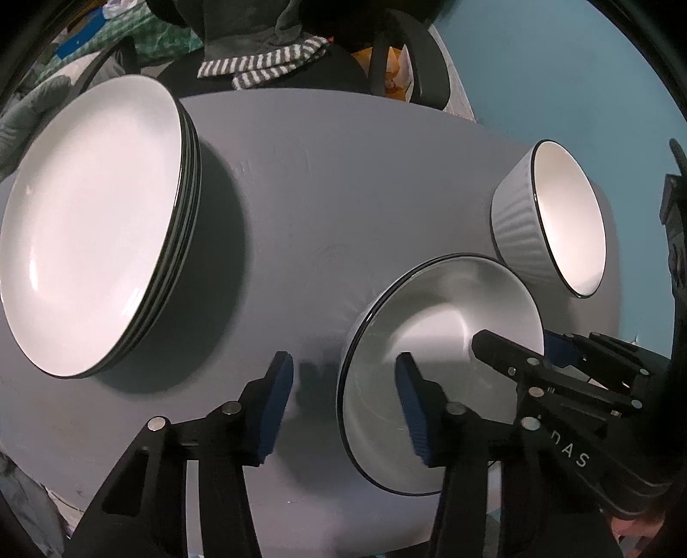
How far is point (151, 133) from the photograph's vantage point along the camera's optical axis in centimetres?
10.7

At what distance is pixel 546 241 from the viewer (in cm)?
10.4

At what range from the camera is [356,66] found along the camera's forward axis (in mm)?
384

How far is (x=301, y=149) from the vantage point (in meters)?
0.147

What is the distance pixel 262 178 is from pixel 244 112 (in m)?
0.057

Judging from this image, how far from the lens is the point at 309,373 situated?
0.479 feet

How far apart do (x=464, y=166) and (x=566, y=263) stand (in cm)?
11.3

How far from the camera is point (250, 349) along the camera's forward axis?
5.52 inches

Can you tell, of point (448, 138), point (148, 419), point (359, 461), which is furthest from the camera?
point (448, 138)

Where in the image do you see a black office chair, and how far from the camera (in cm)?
(428, 70), 23.4 cm

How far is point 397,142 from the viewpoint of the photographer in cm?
15.8

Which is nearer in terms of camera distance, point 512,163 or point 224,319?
point 224,319

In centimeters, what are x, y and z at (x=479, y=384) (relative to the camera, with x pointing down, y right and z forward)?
(5.8, 8.4, 13.6)

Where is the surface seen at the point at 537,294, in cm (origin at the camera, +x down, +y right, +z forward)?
(0.5, 16.6, 17.8)

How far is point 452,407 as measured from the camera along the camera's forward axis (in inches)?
2.84

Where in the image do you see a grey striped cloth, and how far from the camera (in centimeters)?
(266, 69), 34.4 centimeters

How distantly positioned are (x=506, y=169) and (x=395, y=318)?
16.8 cm

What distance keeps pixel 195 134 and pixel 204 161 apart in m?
0.035

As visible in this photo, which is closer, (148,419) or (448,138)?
(148,419)
